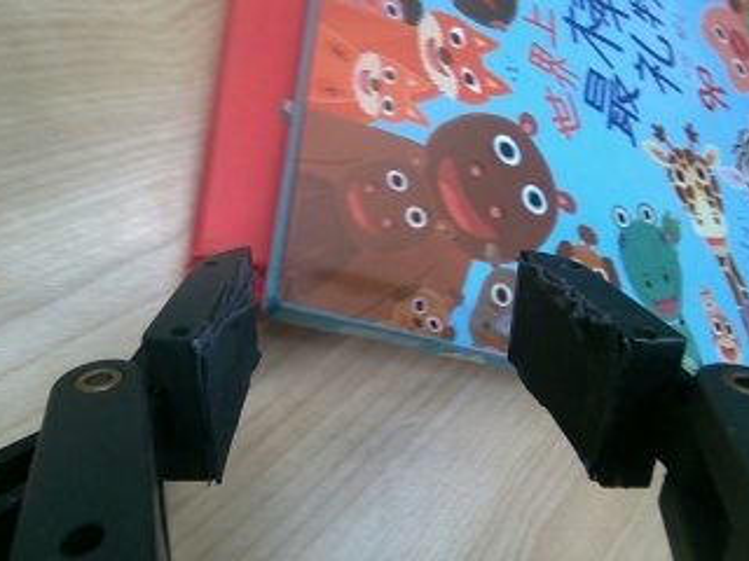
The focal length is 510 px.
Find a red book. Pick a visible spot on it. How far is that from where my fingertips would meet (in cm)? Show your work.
Where the fingertips would meet: at (380, 289), depth ≈ 11.2 cm
Red book: at (263, 26), depth ≈ 13.2 cm
Ahead = object depth - fingertip depth = 13.2 - 11.2 = 2.0 cm
Right of the fingertips ≈ -2.8 cm
Down from the fingertips ≈ -6.8 cm
Distance = sqrt(ahead^2 + right^2 + down^2) = sqrt(2.0^2 + (-2.8)^2 + (-6.8)^2) = 7.6 cm
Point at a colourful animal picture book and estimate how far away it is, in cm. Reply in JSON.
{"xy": [574, 129], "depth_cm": 16.8}
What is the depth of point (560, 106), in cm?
16.7
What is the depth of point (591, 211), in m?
0.161
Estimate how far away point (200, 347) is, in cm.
6.7
